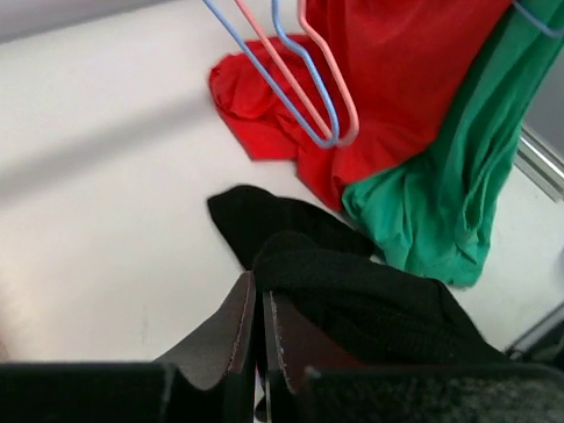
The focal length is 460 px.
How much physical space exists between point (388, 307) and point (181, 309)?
0.37m

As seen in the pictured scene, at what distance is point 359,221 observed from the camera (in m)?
0.57

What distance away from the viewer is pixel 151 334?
0.47 meters

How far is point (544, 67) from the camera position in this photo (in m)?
0.38

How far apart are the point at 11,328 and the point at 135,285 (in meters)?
0.13

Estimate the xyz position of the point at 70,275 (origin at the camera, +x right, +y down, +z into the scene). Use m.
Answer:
(-0.233, 0.071, 0.489)

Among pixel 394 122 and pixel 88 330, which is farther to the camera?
pixel 394 122

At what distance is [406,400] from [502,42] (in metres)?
0.42

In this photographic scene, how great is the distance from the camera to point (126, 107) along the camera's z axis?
620 mm

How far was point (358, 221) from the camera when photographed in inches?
22.59

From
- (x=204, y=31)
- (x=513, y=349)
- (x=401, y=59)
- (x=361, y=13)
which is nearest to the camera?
(x=401, y=59)

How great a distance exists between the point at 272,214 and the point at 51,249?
25.6 cm

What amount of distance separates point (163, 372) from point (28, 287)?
51.8 cm

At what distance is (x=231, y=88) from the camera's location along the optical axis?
0.63 meters

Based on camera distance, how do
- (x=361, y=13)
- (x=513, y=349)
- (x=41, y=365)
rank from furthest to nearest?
(x=513, y=349), (x=361, y=13), (x=41, y=365)

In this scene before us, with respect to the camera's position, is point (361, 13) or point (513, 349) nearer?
point (361, 13)

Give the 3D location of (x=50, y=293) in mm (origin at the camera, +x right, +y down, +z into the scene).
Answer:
(-249, 88, 475)

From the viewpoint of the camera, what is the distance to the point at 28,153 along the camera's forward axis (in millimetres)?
555

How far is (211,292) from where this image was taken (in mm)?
511

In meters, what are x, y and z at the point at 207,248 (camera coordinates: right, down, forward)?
(-0.089, 0.044, 0.538)

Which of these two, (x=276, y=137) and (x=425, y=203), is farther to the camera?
(x=276, y=137)

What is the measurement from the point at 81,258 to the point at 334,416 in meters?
0.53

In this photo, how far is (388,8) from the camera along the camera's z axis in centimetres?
46.1
